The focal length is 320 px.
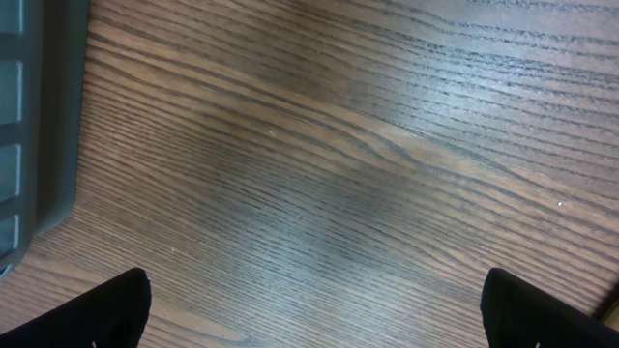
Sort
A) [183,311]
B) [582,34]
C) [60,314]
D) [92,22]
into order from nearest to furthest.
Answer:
[60,314]
[582,34]
[92,22]
[183,311]

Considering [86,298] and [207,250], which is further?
[207,250]

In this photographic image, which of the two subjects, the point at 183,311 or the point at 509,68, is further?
the point at 183,311

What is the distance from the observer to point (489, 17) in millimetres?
138

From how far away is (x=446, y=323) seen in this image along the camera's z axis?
0.183 m

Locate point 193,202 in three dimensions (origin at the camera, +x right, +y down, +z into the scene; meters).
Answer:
(-0.069, 0.016, 0.186)

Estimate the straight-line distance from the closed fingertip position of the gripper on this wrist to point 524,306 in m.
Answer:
0.056

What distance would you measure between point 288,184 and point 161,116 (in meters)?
0.081

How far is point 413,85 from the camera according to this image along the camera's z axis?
0.494ft

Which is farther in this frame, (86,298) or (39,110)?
(39,110)

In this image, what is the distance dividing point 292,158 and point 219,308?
115 mm

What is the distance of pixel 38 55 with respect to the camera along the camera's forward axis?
5.38 inches

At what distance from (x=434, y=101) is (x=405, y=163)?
0.109 ft

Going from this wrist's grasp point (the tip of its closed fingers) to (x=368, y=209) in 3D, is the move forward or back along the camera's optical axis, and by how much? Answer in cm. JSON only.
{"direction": "forward", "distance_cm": 7.6}

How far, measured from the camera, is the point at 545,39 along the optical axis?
13.7 centimetres

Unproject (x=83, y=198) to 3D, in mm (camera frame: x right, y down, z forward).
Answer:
(-144, 15, 197)

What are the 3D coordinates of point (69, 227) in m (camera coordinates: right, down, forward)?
(-0.159, 0.035, 0.205)

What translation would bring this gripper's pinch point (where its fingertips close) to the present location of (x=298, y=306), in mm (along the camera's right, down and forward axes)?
(-7, 49, 100)

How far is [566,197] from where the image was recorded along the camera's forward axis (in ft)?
0.504

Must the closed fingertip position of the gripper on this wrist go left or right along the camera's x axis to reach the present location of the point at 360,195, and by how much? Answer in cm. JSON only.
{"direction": "right", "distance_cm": 2.8}

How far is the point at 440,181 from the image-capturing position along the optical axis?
0.528 feet

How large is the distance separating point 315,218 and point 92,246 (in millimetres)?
152

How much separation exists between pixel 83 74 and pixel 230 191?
0.105 metres

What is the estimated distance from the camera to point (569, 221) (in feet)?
0.514

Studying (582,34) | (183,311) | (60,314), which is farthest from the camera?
(183,311)

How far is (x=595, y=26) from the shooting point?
0.437 feet

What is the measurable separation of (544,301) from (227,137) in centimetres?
14.9
